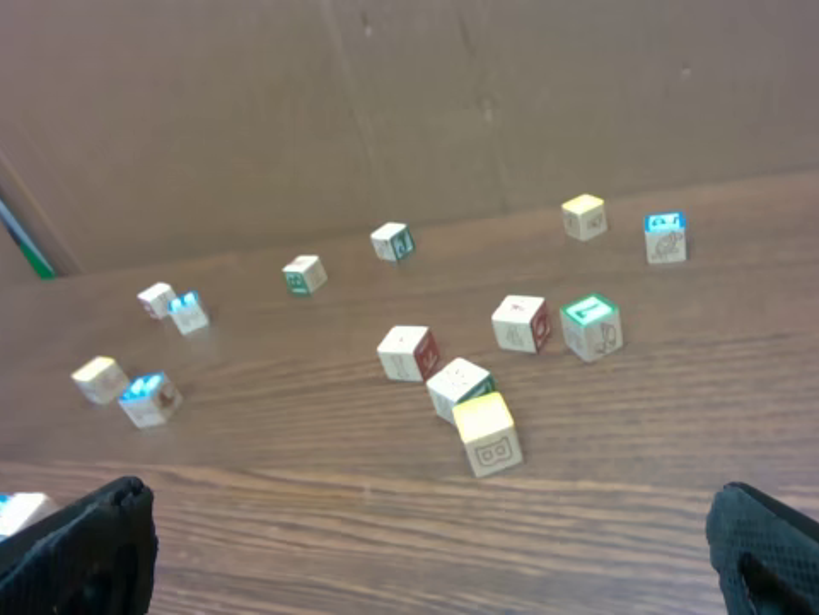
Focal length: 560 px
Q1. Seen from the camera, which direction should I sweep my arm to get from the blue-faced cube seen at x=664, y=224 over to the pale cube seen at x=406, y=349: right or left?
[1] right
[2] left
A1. [2]

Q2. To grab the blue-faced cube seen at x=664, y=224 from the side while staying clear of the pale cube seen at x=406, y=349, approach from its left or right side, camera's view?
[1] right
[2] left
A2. [1]

